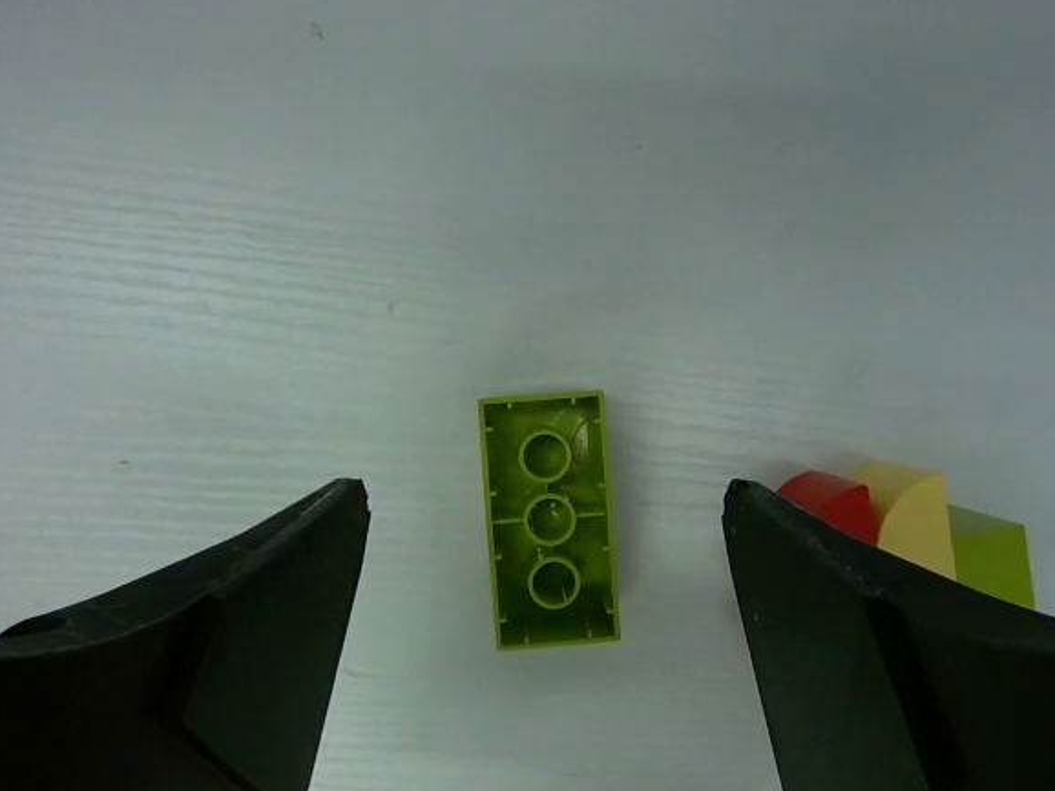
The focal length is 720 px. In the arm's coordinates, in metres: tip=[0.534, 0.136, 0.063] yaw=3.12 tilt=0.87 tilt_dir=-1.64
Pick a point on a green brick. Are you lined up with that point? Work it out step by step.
Green brick: at (544, 442)
Spot straight below the gripper: (536, 480)
Gap right in the image ≈ 0.002 m
Gap up in the image ≈ 0.009 m
Image right, in the arm's axes = (cos(yaw), sin(yaw)) = (cos(3.12), sin(3.12)) = (-1.000, 0.022)
Image up, in the arm's axes = (-sin(yaw), cos(yaw)) = (-0.022, -1.000)
Move = gap right × image right + gap up × image up = 0.002 × (-1.000, 0.022) + 0.009 × (-0.022, -1.000) = (-0.002, -0.009) m
Goal = tip + move = (0.534, 0.136) + (-0.002, -0.009) = (0.532, 0.127) m
Distance to move = √((-0.002)² + (-0.009)²) = 0.009 m
Lined up (within 0.02 m)? 0.009 < 0.02, so yes
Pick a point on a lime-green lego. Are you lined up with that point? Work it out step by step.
Lime-green lego: at (992, 554)
Spot straight below the gripper: (536, 480)
Gap right in the image ≈ 0.113 m
Gap up in the image ≈ -0.020 m
Image right, in the arm's axes = (cos(yaw), sin(yaw)) = (cos(3.12), sin(3.12)) = (-1.000, 0.022)
Image up, in the arm's axes = (-sin(yaw), cos(yaw)) = (-0.022, -1.000)
Move = gap right × image right + gap up × image up = 0.113 × (-1.000, 0.022) + (-0.020) × (-0.022, -1.000) = (-0.113, 0.022) m
Goal = tip + move = (0.534, 0.136) + (-0.113, 0.022) = (0.421, 0.158) m
Distance to move = √((-0.113)² + 0.022²) = 0.115 m
Lined up (within 0.02 m)? 0.115 ≥ 0.02, so no
